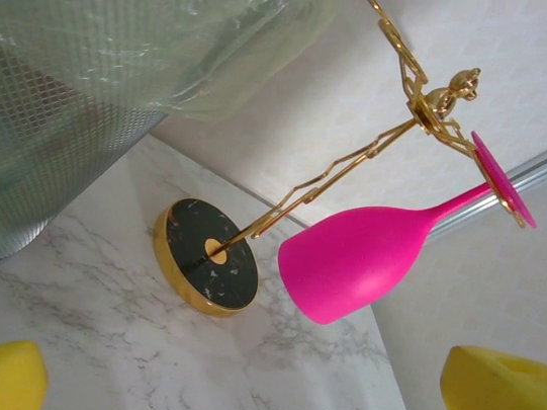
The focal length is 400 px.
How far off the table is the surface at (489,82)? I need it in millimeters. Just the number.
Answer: 367
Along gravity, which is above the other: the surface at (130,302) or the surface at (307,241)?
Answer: surface at (307,241)
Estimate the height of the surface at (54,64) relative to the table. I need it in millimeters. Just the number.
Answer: 211
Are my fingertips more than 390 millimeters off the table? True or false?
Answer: False
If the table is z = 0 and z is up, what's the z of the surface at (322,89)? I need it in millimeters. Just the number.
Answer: 197
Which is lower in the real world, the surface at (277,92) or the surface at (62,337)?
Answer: surface at (62,337)
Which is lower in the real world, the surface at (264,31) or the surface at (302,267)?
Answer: surface at (302,267)
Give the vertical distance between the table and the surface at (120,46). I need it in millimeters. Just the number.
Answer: 232
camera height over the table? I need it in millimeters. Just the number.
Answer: 299
